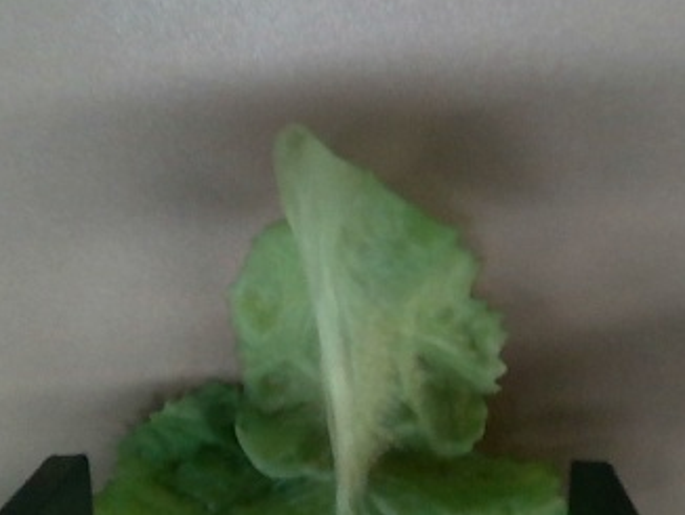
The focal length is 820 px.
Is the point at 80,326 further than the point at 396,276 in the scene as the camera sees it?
Yes

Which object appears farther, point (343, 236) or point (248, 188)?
point (248, 188)

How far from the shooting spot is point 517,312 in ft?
0.625

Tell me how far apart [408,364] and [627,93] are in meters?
0.076

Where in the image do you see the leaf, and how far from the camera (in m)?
(345, 499), 0.183 m

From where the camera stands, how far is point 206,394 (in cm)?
20.0

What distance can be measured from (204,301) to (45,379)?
4.4 cm

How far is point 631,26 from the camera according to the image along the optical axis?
0.170 metres

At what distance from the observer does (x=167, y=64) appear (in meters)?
0.179

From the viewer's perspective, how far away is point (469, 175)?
0.182m

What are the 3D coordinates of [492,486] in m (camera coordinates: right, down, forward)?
(0.034, 0.051, 0.186)

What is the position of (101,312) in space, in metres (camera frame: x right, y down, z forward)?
(-0.056, 0.012, 0.196)

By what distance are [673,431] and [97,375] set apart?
0.139 m

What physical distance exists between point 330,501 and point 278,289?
5.1 centimetres

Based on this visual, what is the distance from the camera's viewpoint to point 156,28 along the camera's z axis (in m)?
0.177

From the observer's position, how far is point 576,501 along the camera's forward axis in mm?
142

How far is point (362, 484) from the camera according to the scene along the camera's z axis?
0.182 m

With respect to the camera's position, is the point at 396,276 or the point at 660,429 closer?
the point at 396,276
